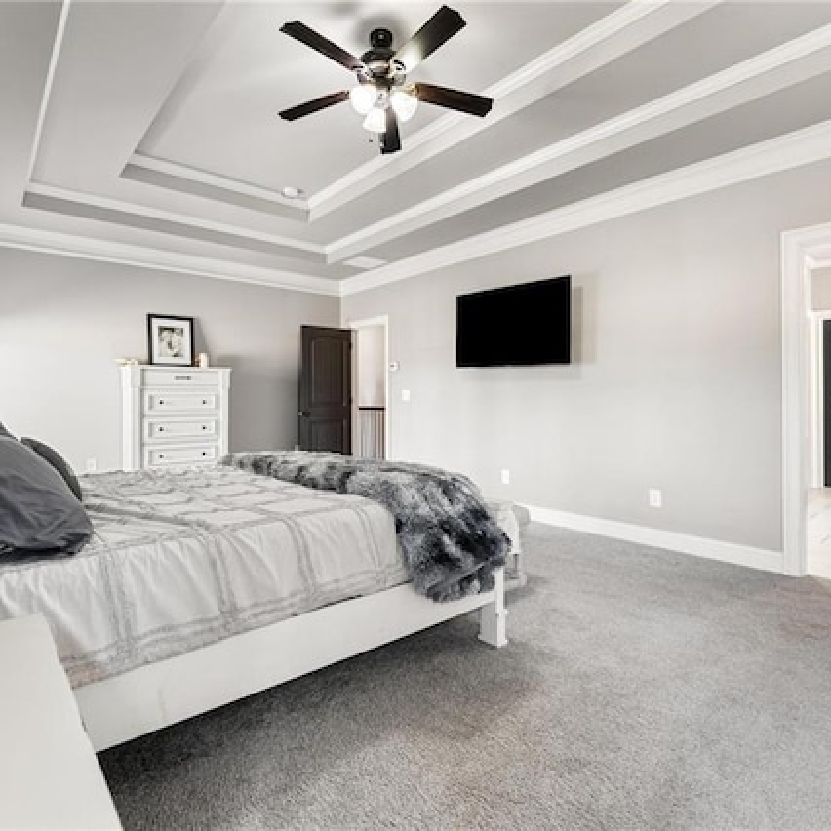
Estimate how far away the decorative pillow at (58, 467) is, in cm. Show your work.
Edge pixels: (24, 437), (83, 498)
True span ≈ 34.1 cm
Apparent span = √((83 - 24)² + (498 - 437)²) = 85 px
Focal length ≈ 550 px
Depth = focal length · true span / apparent span = 550 · 34.1 / 85 = 220.6 cm
